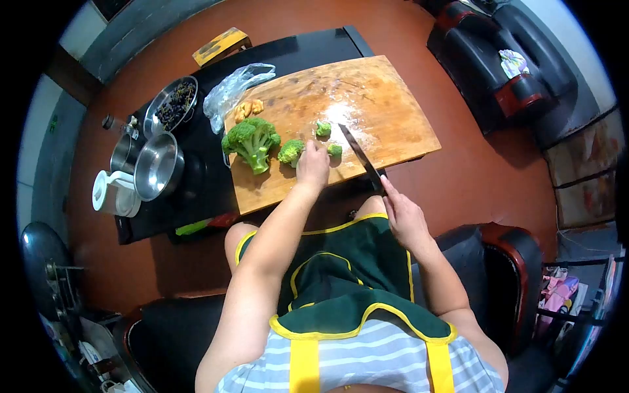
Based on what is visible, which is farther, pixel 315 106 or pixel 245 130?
pixel 315 106

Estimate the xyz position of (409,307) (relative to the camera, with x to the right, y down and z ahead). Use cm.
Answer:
(12.2, 15.7, 23.9)

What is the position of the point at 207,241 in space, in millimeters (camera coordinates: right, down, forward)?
(-642, 245, 962)

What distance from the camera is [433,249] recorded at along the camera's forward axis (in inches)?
12.29

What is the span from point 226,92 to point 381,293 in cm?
63.8

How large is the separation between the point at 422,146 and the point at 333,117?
253 mm

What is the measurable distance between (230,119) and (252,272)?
0.46m

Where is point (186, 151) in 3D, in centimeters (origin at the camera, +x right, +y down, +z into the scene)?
(-47.5, -16.1, 56.6)

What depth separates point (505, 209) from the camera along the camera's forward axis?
40.17 inches

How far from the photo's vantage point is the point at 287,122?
517 millimetres

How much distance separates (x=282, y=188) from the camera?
484 millimetres

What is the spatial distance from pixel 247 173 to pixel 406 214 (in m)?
0.39

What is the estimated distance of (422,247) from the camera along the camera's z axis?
310mm

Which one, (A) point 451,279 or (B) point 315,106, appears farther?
(B) point 315,106

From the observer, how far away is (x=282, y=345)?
0.593 feet

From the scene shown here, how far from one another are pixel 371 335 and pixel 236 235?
0.41 meters

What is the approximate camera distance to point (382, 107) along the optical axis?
51.4 cm

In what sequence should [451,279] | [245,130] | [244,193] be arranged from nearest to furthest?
[451,279]
[245,130]
[244,193]

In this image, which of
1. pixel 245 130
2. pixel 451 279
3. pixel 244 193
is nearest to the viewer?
pixel 451 279

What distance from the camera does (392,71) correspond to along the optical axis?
541 mm

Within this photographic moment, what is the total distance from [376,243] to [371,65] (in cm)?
54.9

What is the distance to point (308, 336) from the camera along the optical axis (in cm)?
19.7
